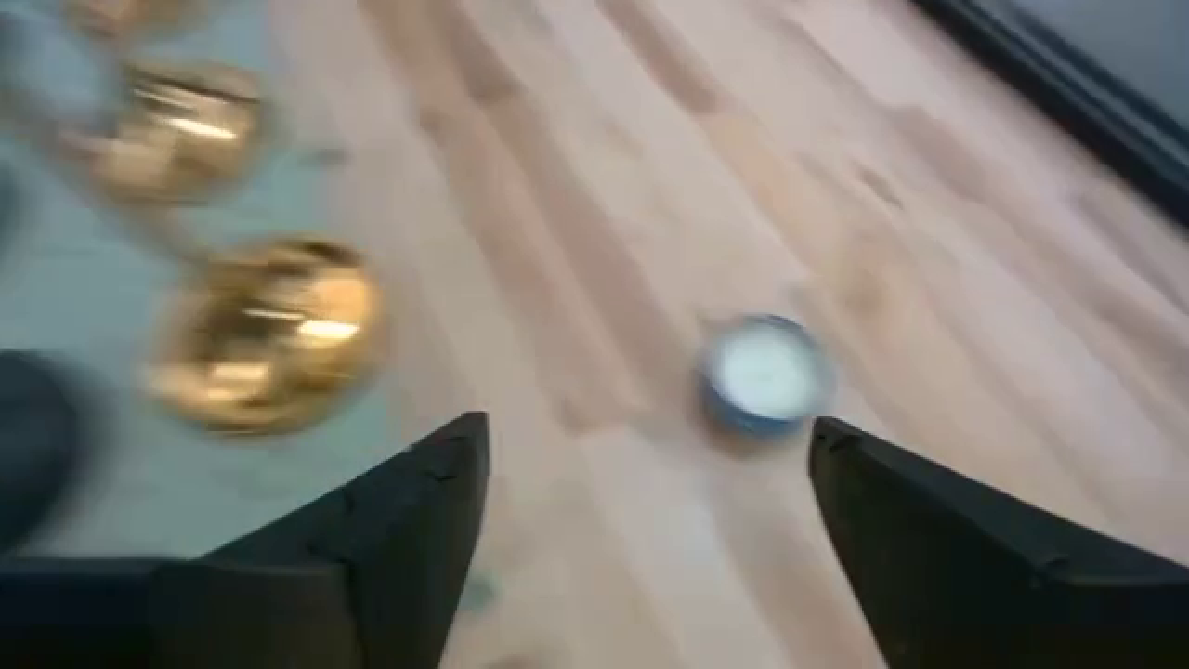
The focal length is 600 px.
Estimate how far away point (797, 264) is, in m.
0.369
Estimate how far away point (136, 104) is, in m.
0.206
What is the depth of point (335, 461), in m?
0.164
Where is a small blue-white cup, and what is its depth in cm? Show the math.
Pixel: (766, 368)
Opposite edges: (766, 316), (766, 439)
Apparent size = 439 - 316 = 123 px
Physical size ≈ 6.2 cm
Distance = focal length · physical size / apparent size = 600 · 6.2 / 123 = 30.2 cm
